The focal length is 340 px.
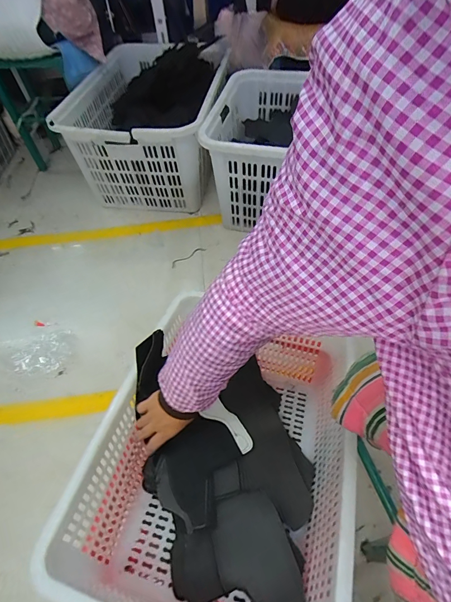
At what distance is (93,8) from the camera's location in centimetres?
139.0

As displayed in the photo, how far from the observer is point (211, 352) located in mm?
427

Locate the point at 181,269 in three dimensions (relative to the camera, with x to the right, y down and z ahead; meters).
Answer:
(-0.172, -0.122, 1.306)

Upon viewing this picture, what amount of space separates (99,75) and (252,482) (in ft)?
5.508

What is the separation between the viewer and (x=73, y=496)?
50.0 centimetres

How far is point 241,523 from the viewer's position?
626mm

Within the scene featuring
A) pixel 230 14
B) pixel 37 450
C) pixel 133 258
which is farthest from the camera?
pixel 230 14

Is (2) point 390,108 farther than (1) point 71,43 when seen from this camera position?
No

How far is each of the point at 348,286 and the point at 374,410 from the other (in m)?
0.301

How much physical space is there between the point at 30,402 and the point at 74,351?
189mm

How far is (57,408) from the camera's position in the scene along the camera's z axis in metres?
1.000

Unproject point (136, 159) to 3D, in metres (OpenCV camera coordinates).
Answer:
(-0.336, -0.534, 1.270)

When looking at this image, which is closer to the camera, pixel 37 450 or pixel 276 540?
pixel 276 540

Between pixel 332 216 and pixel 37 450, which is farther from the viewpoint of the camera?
pixel 37 450

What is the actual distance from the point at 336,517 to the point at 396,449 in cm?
22.4

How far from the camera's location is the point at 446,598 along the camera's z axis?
318 millimetres

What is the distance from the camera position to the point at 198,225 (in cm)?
141.6

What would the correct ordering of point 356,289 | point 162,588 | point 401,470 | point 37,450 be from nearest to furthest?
point 356,289
point 401,470
point 162,588
point 37,450

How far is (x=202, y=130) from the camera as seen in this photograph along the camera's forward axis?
1.099 m

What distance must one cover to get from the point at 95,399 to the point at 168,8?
6.435 ft

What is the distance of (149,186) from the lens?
4.548 feet

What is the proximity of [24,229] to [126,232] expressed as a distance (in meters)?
0.511

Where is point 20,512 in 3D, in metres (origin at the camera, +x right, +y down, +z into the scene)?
(-0.517, 0.536, 0.851)
